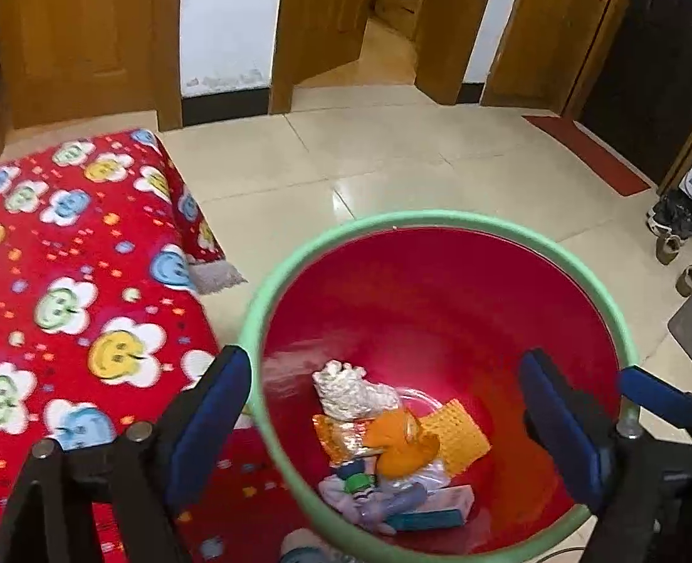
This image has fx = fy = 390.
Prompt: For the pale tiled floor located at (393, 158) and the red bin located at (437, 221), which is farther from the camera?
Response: pale tiled floor

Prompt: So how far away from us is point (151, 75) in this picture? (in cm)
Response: 124.6

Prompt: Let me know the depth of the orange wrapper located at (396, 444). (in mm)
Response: 344

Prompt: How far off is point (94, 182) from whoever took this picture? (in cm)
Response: 22.8

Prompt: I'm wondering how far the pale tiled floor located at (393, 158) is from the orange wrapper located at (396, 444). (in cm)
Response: 117.8

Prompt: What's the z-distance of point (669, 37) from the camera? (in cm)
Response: 124.5

